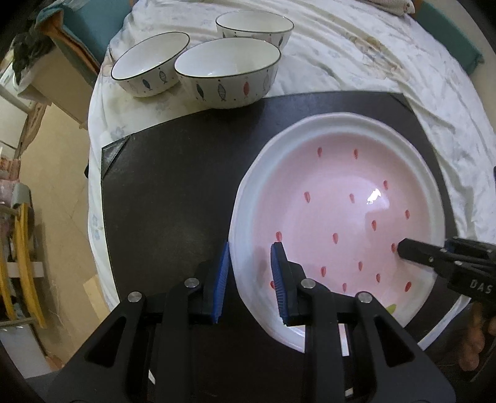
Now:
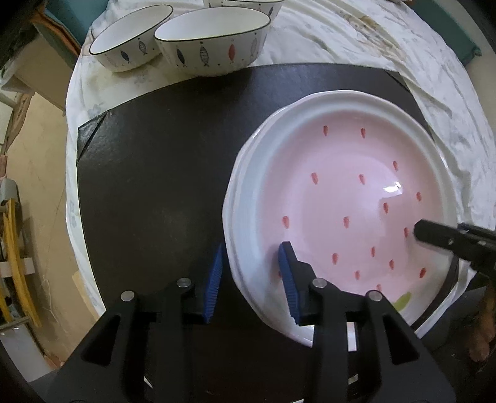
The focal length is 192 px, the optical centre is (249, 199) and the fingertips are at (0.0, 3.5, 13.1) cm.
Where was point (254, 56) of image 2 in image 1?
[267, 90]
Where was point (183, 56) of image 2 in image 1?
[202, 91]
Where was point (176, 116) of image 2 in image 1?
[195, 144]
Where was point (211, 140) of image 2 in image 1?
[223, 166]
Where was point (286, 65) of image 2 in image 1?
[296, 95]
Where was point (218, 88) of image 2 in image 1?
[233, 119]
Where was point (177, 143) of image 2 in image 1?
[196, 169]
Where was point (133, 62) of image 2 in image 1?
[154, 90]
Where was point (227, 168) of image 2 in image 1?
[233, 190]
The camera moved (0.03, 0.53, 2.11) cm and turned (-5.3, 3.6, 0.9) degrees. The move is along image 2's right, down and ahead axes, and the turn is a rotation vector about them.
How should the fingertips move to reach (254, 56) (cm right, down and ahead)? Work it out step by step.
Match in image 1: (267, 90)
Lens distortion: too large to triangulate
Depth ≈ 14.5 cm
Right of the camera ≈ 0.5 cm
Down from the camera ≈ -13.6 cm
Offset = (right, down, depth) − fingertips = (0.5, -13.6, 14.5) − (0.0, 3.5, 13.1) = (0.5, -17.1, 1.4) cm
If I closed now, would that point be between the fingertips? no
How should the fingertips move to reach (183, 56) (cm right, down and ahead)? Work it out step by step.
Match in image 1: (202, 91)
Lens distortion: too large to triangulate
Depth ≈ 11.8 cm
Right of the camera ≈ -5.4 cm
Down from the camera ≈ -11.8 cm
Offset = (right, down, depth) − fingertips = (-5.4, -11.8, 11.8) − (0.0, 3.5, 13.1) = (-5.4, -15.3, -1.3) cm
If I closed now, would that point be between the fingertips? no
